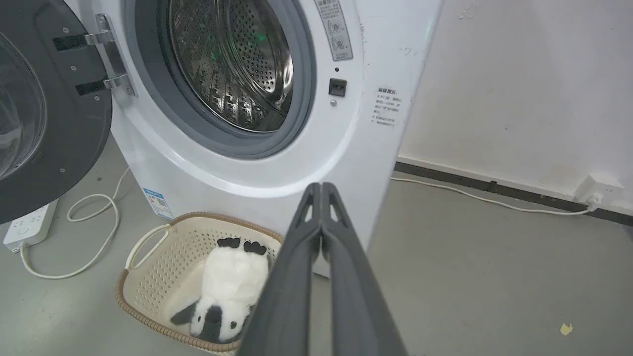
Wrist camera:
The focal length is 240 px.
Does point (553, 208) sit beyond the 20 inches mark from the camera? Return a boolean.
true

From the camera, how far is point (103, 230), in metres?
0.706

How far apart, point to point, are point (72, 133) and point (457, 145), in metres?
1.018

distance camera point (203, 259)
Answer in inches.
24.9

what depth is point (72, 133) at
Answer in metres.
0.417

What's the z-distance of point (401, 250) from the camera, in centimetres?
69.6

